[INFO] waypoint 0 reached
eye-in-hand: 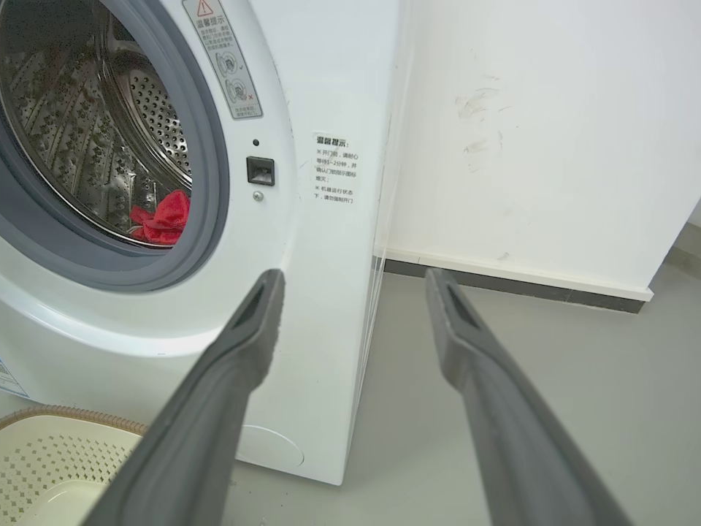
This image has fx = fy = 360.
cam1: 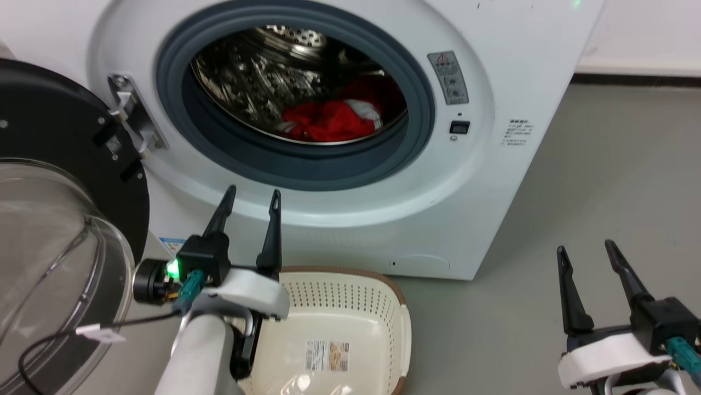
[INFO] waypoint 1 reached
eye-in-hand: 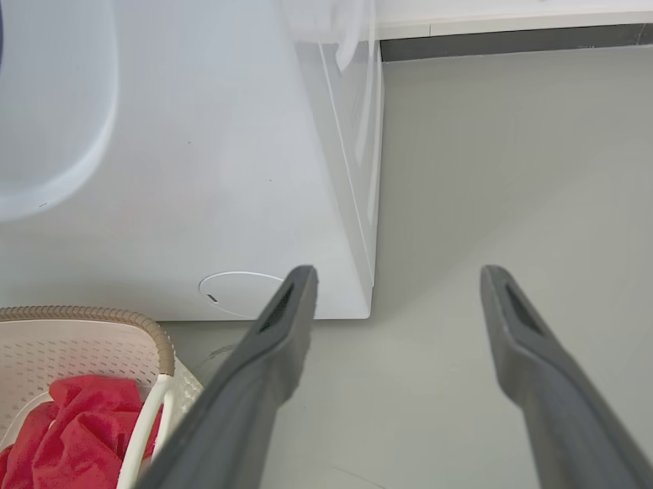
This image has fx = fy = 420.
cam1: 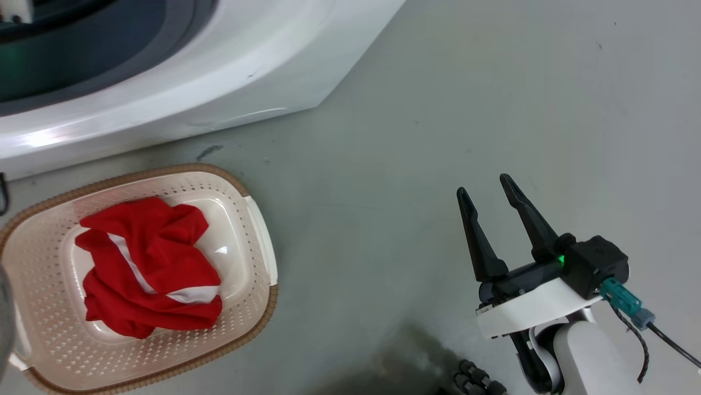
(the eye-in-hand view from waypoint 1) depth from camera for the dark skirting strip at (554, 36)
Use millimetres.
736 millimeters.
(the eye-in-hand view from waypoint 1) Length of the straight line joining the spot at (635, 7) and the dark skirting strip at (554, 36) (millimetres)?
145 millimeters.
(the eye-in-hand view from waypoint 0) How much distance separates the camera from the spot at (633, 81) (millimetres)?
659 millimeters.
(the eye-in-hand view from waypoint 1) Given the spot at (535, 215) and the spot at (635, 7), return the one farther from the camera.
The spot at (635, 7).
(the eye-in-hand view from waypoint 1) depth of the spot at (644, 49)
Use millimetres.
706 millimeters.
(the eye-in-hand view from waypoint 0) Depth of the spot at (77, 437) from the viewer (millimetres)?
467 millimeters.
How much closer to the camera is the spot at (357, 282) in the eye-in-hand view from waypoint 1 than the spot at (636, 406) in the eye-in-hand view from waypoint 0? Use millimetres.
274 millimeters.
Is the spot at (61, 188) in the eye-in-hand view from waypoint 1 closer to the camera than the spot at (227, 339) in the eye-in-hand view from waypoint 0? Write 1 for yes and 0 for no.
0
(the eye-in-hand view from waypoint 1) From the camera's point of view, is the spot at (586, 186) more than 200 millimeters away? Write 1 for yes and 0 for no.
1
